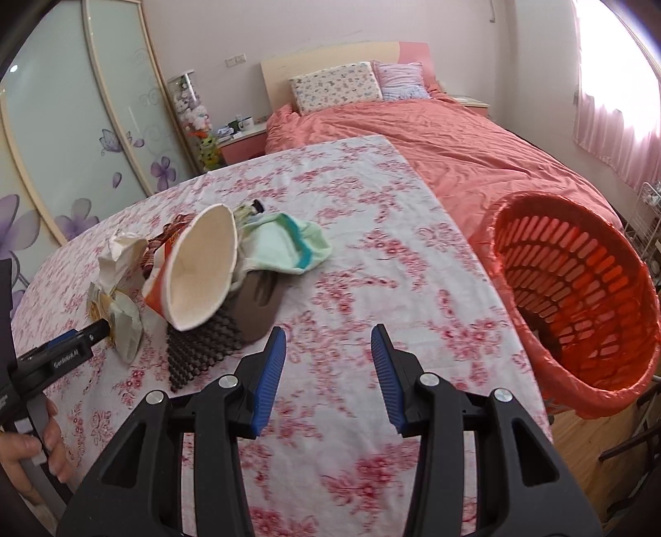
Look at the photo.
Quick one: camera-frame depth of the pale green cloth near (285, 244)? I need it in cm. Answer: Around 19.7 cm
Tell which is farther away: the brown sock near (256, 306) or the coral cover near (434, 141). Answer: The coral cover
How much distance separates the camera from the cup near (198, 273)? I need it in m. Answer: Around 0.159 m
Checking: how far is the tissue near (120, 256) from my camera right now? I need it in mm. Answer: Around 204 mm
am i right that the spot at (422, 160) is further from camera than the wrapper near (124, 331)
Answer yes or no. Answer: Yes
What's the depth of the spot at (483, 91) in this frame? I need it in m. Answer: Around 1.849 m
